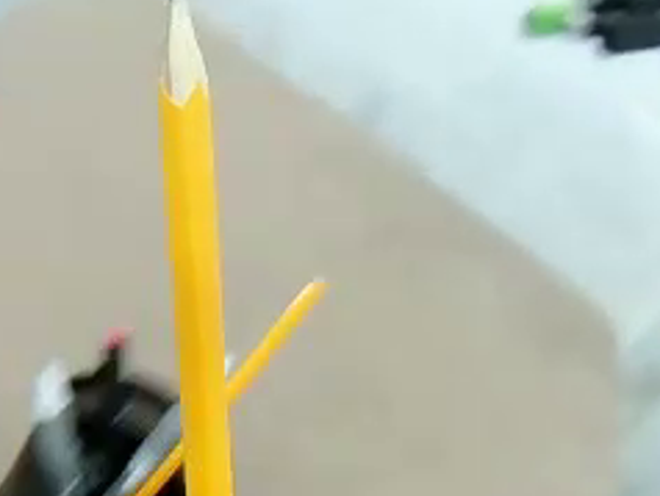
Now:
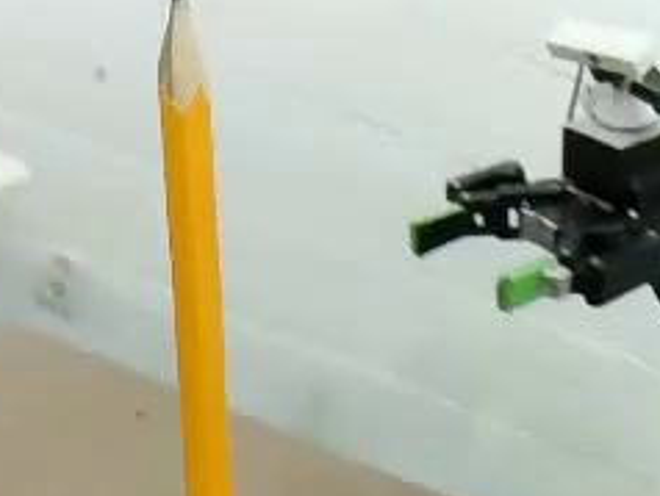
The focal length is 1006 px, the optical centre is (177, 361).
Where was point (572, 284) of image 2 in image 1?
[589, 32]
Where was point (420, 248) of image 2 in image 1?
out of view
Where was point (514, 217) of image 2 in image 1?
out of view
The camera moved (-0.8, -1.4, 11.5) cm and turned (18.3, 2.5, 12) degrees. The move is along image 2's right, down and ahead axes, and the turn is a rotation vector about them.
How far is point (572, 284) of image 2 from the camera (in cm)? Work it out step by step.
In image 1: (589, 32)
Lens distortion: too large to triangulate
Depth by eye ≈ 52.0 cm
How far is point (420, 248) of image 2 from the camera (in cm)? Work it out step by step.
In image 1: out of view, so can't triangulate
Depth by eye ≈ 59.7 cm
